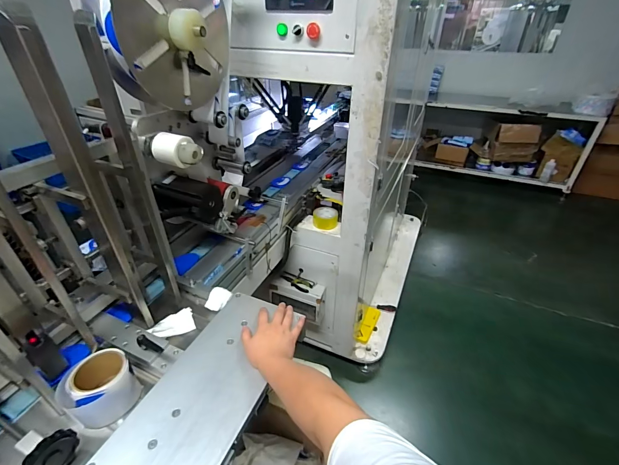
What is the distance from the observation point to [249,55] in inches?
38.03

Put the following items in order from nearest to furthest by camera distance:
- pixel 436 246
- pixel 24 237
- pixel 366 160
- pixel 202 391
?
pixel 24 237 → pixel 202 391 → pixel 366 160 → pixel 436 246

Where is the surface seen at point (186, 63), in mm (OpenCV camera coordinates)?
(-266, -365, 677)

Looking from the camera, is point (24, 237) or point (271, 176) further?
point (271, 176)

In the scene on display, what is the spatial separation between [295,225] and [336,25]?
68.5 centimetres

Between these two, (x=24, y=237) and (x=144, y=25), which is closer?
(x=24, y=237)

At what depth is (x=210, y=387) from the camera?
1.795 ft

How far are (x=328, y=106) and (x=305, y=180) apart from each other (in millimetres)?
1189

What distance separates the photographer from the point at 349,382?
1522mm

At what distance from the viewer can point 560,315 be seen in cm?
173.8

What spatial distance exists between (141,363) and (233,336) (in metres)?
0.177

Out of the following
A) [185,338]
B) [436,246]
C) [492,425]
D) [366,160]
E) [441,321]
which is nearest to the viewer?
[185,338]

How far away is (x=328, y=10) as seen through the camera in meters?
0.805

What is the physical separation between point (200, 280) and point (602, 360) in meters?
2.131

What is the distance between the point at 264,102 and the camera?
5.032ft

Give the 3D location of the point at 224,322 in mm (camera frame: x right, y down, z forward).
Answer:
(-182, 191, 665)

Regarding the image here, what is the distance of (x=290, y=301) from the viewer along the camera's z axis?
4.429 ft

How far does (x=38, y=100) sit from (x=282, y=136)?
1.370 metres

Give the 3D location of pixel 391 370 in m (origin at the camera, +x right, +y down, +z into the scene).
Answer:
(0.405, 0.678, 1.547)

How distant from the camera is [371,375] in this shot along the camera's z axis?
1527 millimetres

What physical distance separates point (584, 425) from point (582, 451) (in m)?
0.097

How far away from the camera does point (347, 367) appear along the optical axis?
1547mm

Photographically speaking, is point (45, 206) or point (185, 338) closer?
point (45, 206)
